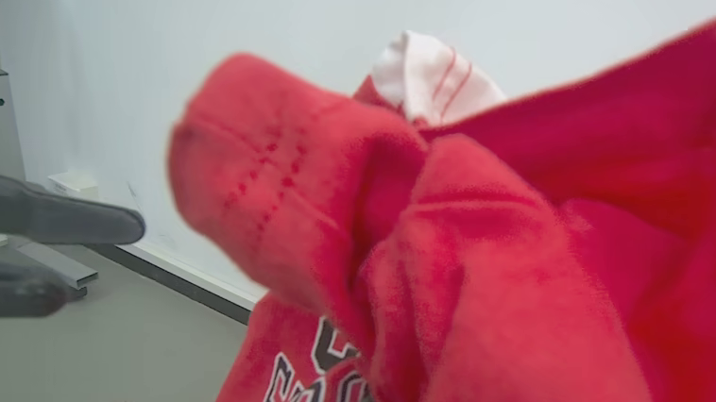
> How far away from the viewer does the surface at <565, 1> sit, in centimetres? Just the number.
52.1
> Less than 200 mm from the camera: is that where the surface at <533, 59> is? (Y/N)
N
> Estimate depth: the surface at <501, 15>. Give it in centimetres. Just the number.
56.2
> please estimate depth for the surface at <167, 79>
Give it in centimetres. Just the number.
86.8
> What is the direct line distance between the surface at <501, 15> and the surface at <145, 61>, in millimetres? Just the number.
609
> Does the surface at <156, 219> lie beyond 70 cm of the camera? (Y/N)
Y
